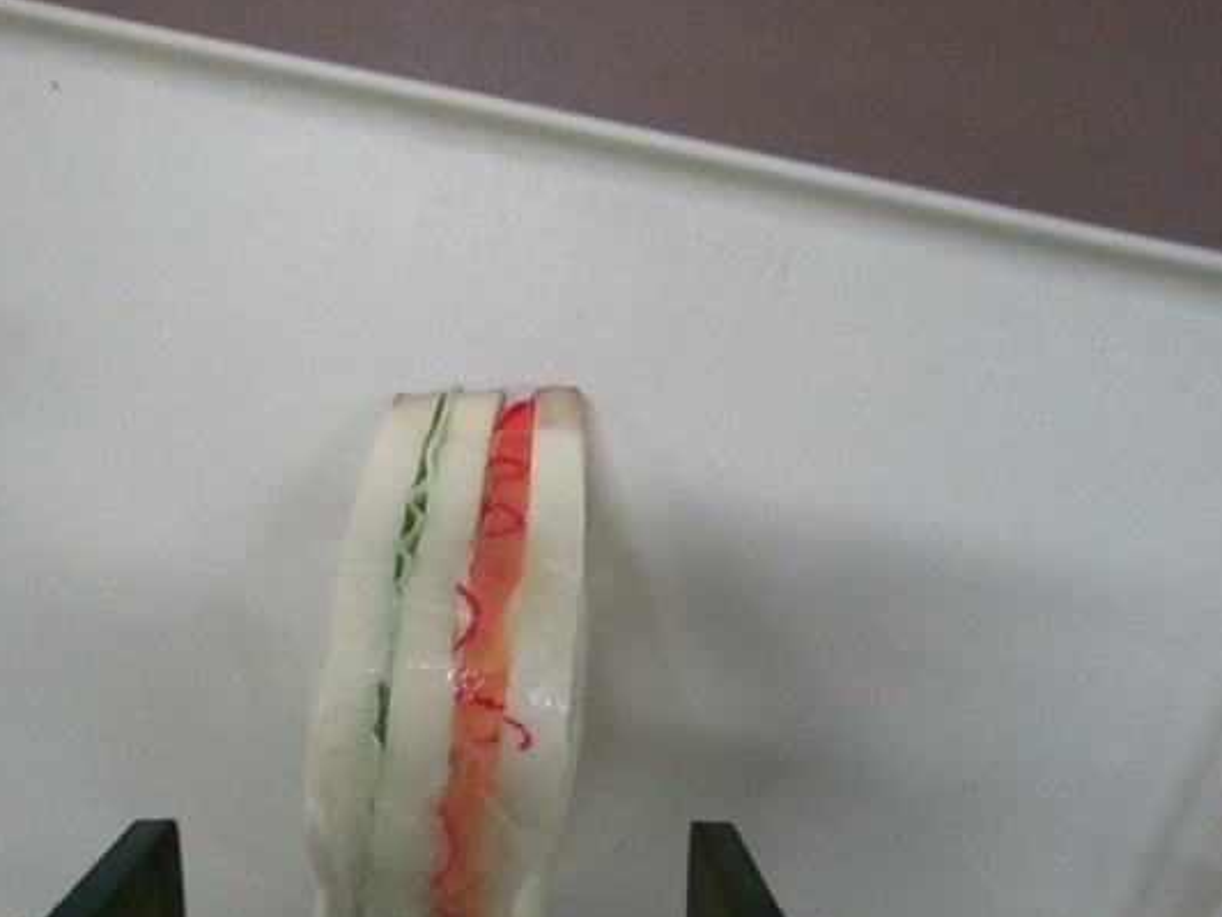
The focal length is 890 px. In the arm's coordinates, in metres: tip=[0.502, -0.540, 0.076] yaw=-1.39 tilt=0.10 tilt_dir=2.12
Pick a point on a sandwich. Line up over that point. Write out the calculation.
Sandwich: pixel (449, 725)
Where the gripper would land: (443, 837)
Gap right in the picture ≈ 0.004 m
Gap up in the picture ≈ 0.026 m
Picture right, in the arm's axes = (cos(yaw), sin(yaw)) = (cos(-1.39), sin(-1.39)) = (0.180, -0.984)
Picture up, in the arm's axes = (-sin(yaw), cos(yaw)) = (0.984, 0.180)
Move = gap right × picture right + gap up × picture up = 0.004 × (0.180, -0.984) + 0.026 × (0.984, 0.180) = (0.026, 0.001) m
Goal = tip + move = (0.502, -0.540) + (0.026, 0.001) = (0.528, -0.539) m
Distance to move = √(0.026² + 0.001²) = 0.026 m
Lined up to begin with (within 0.02 m)? 0.026 ≥ 0.02, so no
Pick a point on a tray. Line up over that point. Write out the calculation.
Tray: pixel (70, 449)
Where the gripper would land: (443, 837)
Gap right in the picture ≈ -0.108 m
Gap up in the picture ≈ 0.065 m
Picture right, in the arm's axes = (cos(yaw), sin(yaw)) = (cos(-1.39), sin(-1.39)) = (0.180, -0.984)
Picture up, in the arm's axes = (-sin(yaw), cos(yaw)) = (0.984, 0.180)
Move = gap right × picture right + gap up × picture up = -0.108 × (0.180, -0.984) + 0.065 × (0.984, 0.180) = (0.045, 0.118) m
Goal = tip + move = (0.502, -0.540) + (0.045, 0.118) = (0.547, -0.422) m
Distance to move = √(0.045² + 0.118²) = 0.126 m
Lined up to begin with (within 0.02 m)? 0.126 ≥ 0.02, so no
